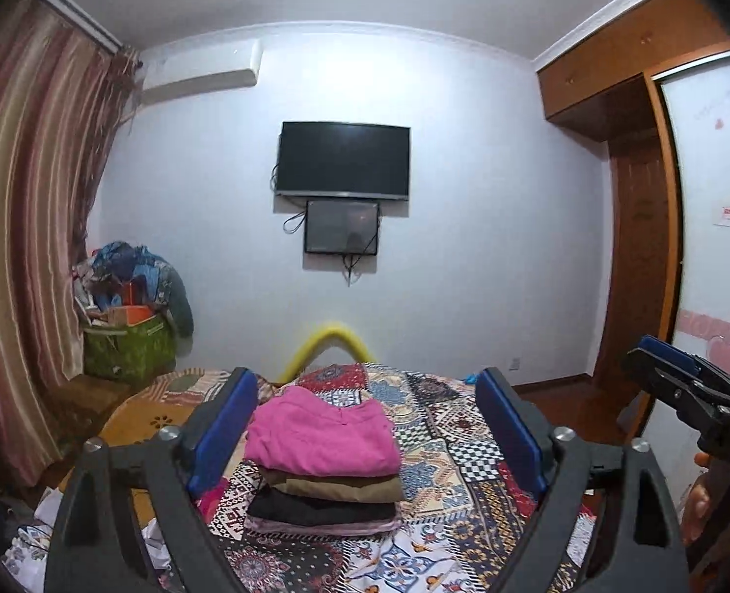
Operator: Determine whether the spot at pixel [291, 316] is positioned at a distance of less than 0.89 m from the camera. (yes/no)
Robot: No.
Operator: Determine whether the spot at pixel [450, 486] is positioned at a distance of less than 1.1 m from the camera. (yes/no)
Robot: Yes.
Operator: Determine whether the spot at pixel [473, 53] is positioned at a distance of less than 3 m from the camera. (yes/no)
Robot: Yes.
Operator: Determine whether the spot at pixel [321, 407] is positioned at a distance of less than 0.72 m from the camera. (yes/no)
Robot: Yes.
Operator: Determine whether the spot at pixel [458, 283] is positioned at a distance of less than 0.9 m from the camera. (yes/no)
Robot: No.
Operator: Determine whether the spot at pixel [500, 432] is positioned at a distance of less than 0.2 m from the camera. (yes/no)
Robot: Yes.
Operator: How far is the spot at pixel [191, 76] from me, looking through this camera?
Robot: 1.23 m.
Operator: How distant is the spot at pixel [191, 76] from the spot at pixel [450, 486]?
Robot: 2.23 m.
